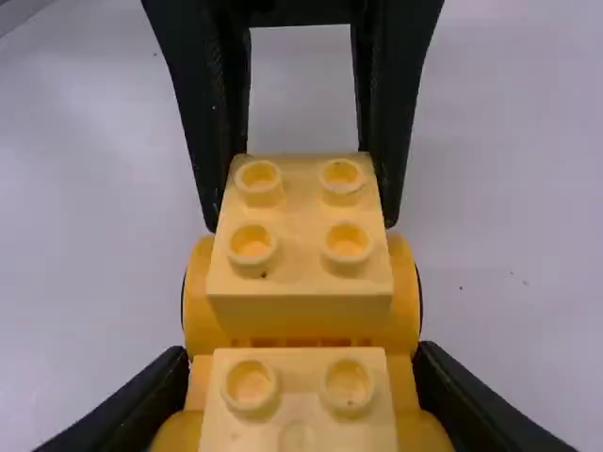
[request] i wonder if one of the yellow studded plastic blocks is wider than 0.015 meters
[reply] Yes.
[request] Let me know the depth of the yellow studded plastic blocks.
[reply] Close to 0.07 meters.
